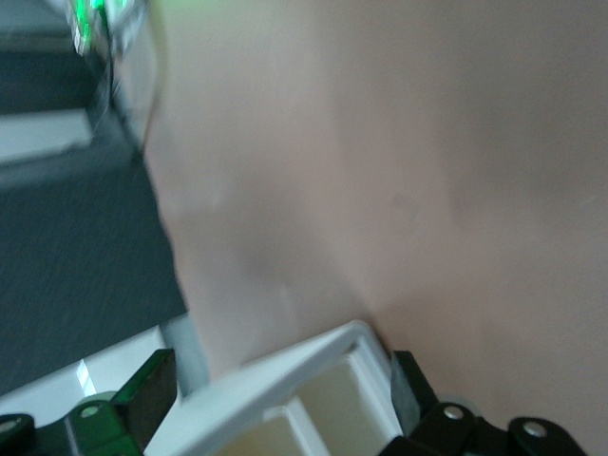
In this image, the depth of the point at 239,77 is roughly 34.3 centimetres.
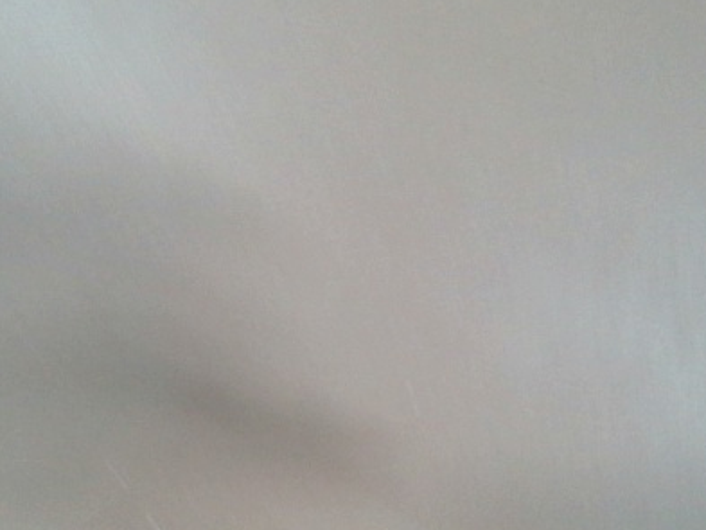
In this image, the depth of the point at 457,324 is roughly 24.7 centimetres.
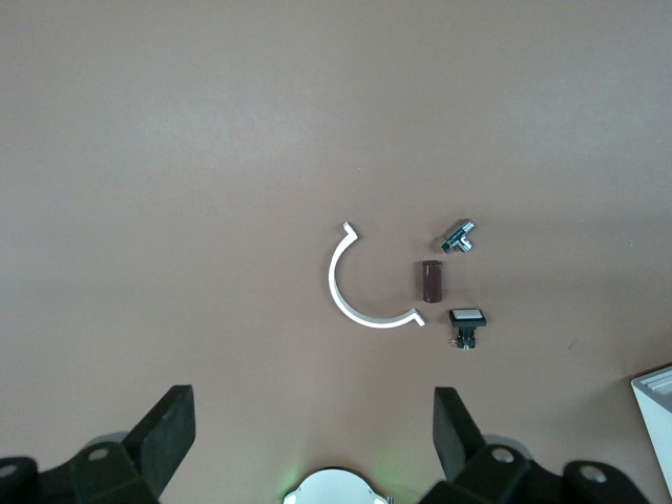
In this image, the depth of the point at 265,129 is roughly 60.9 centimetres.
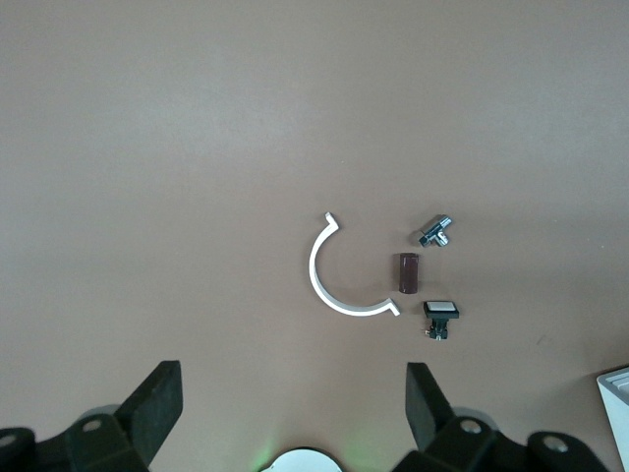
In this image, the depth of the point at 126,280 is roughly 66.8 centimetres.
